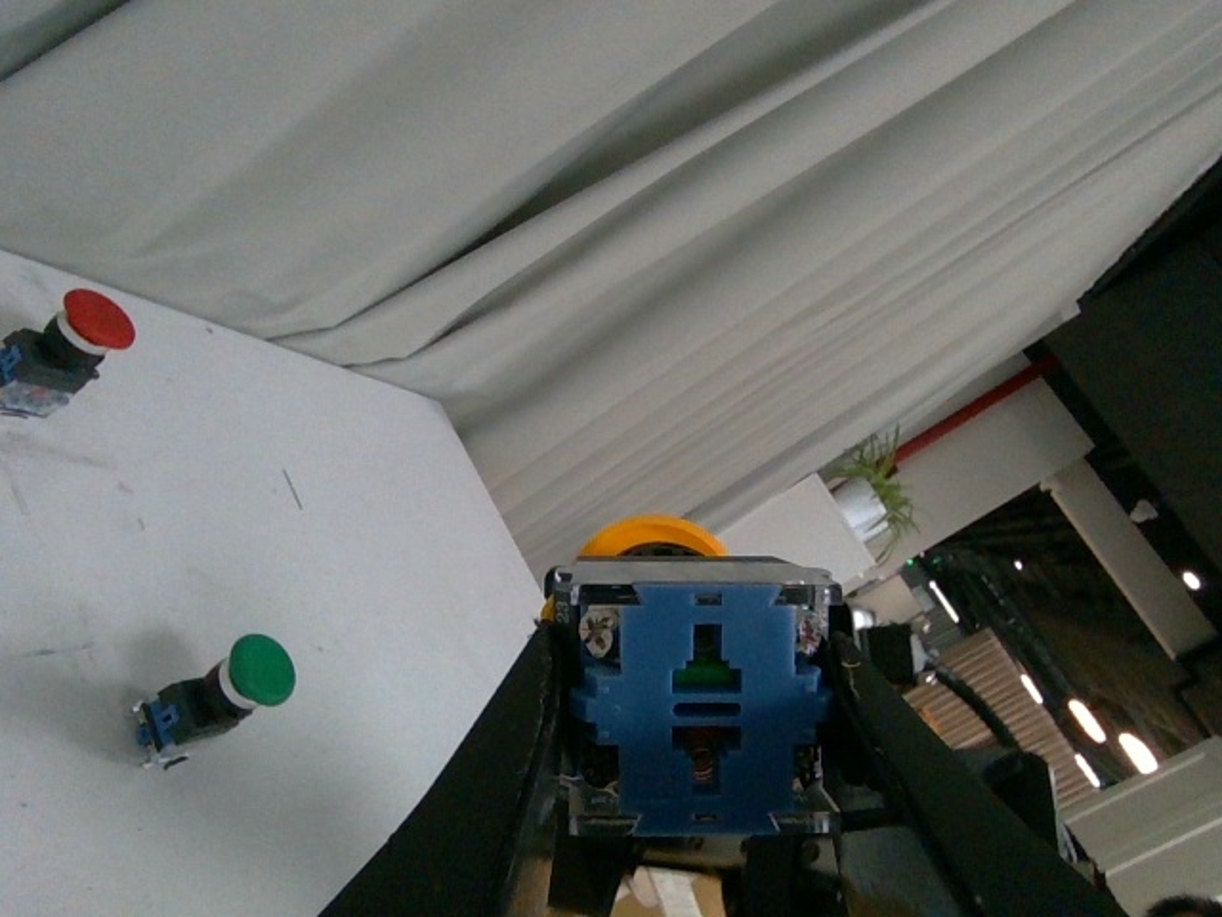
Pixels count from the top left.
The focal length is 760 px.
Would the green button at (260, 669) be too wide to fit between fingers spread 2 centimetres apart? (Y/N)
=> Y
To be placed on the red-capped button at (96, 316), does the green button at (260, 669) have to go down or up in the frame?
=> up
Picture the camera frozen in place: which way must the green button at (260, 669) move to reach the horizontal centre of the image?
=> right
